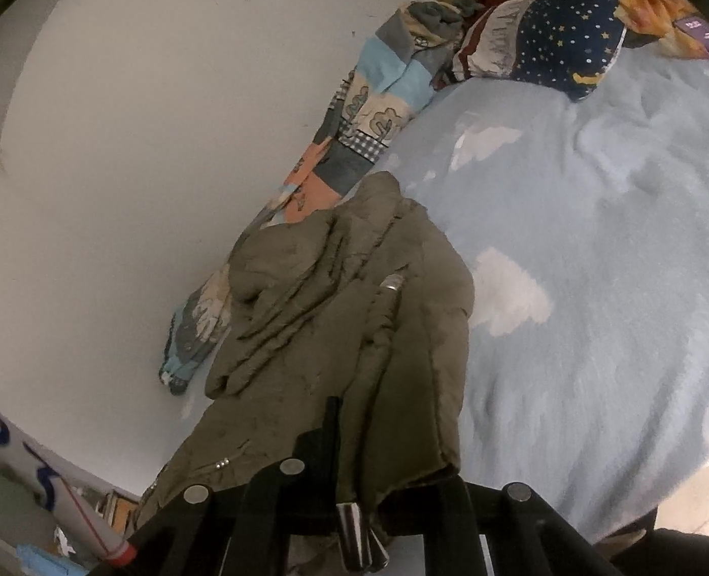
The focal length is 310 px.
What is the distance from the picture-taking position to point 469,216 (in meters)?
0.330

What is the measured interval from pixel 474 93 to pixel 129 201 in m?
1.484

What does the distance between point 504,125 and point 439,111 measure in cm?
29.8

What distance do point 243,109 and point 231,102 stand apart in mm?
67

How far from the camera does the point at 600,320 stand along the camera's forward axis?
157 millimetres

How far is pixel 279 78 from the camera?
1016 millimetres

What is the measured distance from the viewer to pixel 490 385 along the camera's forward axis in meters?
0.201

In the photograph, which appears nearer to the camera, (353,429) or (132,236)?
(353,429)

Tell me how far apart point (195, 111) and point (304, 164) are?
64.9cm

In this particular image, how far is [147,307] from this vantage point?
4.287 feet

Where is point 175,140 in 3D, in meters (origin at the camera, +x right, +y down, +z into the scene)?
(-0.761, -0.665, 1.090)

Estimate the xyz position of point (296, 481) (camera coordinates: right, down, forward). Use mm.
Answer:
(-15, 50, 70)

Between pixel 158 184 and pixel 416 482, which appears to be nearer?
pixel 416 482

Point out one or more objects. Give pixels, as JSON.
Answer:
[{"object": "pillow", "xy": [555, 50]}]

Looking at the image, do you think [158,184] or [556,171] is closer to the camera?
[556,171]

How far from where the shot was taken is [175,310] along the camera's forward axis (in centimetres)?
142.5

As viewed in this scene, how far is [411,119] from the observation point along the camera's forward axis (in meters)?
0.734

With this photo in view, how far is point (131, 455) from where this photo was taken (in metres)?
0.785
